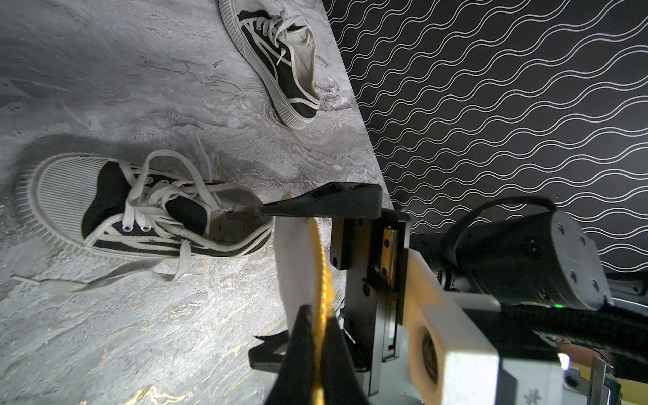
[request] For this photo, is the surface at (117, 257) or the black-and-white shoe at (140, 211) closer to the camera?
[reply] Pretty sure it's the black-and-white shoe at (140, 211).
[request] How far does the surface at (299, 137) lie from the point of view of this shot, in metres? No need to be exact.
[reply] About 0.48 m.
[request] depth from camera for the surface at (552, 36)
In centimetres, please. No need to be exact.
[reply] The camera is 44 cm from the surface at (552, 36).
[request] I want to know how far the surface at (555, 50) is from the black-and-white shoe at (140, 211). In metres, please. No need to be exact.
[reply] It comes to 0.73 m.
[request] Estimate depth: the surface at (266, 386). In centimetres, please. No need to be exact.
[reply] It's about 34 cm away.
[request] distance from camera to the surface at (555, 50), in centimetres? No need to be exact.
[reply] The depth is 44 cm.
